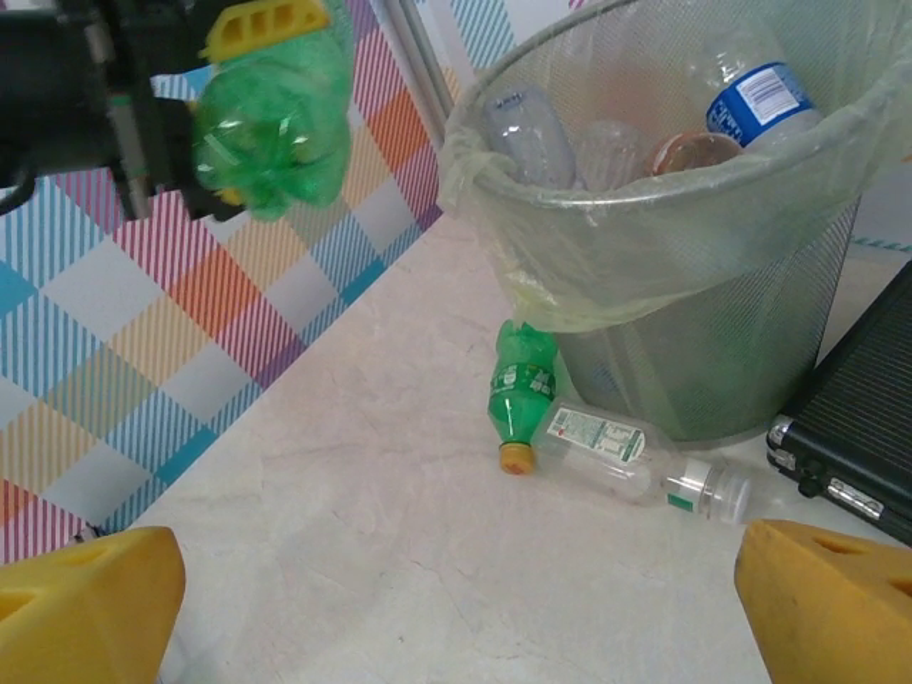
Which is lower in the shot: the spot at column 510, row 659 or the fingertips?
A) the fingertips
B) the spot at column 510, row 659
B)
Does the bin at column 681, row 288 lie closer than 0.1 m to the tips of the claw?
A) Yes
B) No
B)
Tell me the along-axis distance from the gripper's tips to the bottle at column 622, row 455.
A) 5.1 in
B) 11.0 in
B)
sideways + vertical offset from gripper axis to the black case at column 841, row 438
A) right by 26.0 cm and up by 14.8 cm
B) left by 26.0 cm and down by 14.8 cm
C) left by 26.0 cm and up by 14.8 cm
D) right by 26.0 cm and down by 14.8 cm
D)
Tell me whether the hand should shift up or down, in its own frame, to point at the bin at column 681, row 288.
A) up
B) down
B)
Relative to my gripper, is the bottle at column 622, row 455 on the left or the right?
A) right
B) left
A)
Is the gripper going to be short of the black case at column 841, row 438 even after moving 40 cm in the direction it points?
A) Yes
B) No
B)
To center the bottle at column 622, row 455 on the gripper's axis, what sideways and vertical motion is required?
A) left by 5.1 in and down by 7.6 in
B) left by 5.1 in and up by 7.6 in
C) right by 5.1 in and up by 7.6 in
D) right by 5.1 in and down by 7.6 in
D)
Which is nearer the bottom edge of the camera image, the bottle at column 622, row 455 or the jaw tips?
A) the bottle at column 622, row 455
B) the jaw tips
B)
